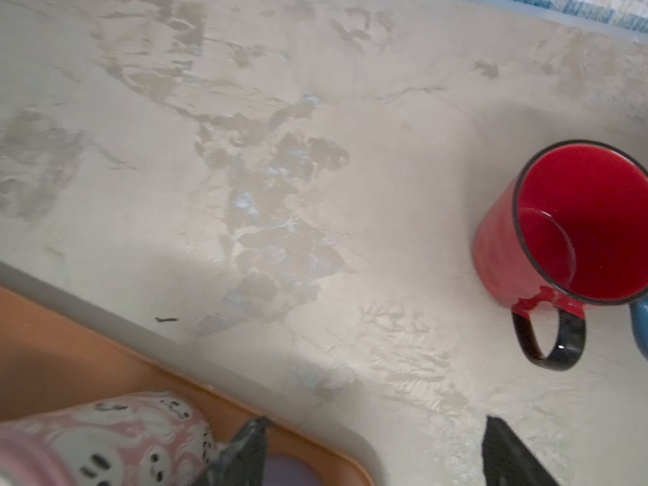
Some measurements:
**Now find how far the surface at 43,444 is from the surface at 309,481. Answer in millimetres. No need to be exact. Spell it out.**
One hundred thirty-four millimetres

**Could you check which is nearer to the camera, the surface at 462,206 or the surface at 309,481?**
The surface at 309,481

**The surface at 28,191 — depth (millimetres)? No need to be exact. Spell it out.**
Three hundred seven millimetres

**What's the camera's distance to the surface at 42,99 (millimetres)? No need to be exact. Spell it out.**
Three hundred twenty-nine millimetres

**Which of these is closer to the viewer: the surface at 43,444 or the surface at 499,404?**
The surface at 43,444

